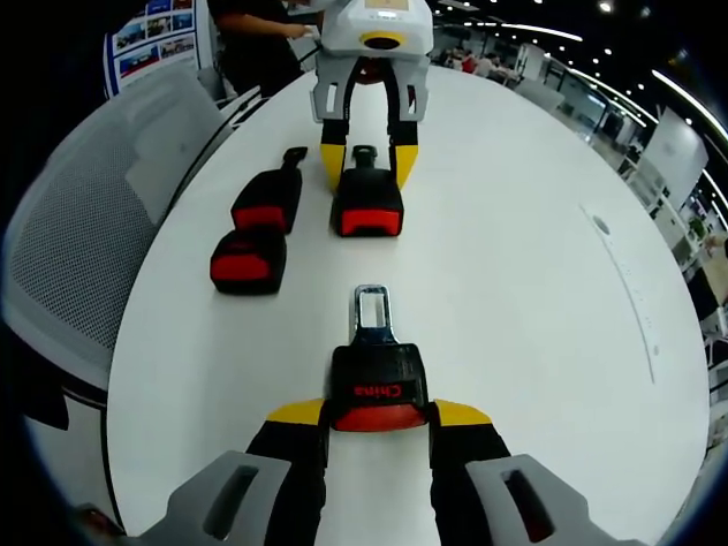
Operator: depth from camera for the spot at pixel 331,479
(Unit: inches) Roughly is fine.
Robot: 4
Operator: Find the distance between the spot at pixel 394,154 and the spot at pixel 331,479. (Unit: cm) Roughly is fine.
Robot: 25
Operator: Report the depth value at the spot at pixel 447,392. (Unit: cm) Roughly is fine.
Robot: 14
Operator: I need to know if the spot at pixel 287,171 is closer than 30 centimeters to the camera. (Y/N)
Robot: Y.
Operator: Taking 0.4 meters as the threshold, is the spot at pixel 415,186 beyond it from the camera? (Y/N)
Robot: N.
